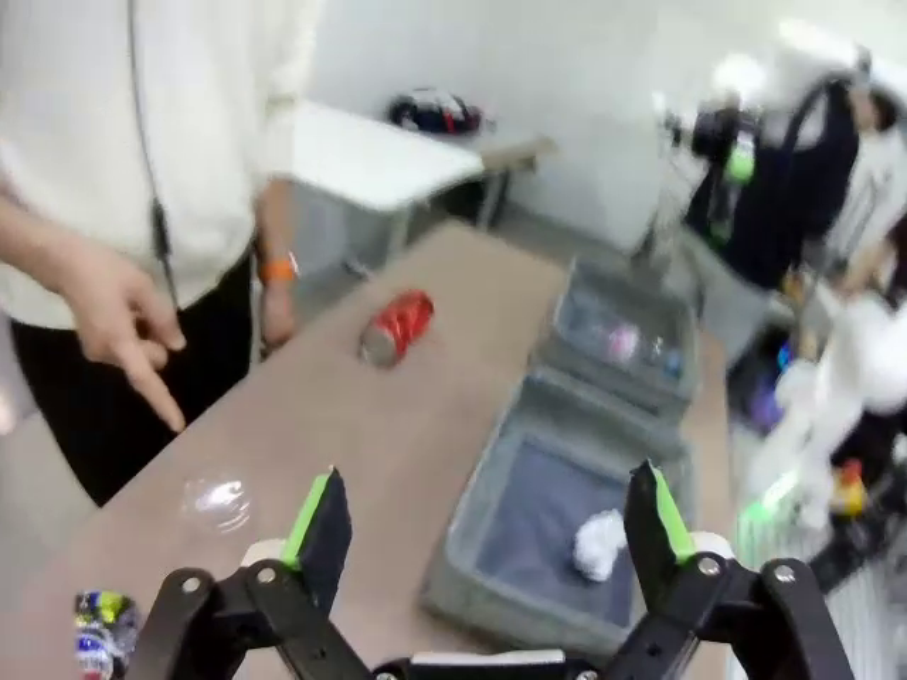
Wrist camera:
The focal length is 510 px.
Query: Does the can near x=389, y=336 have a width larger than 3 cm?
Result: yep
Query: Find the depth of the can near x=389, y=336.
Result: 60.5 cm or so.
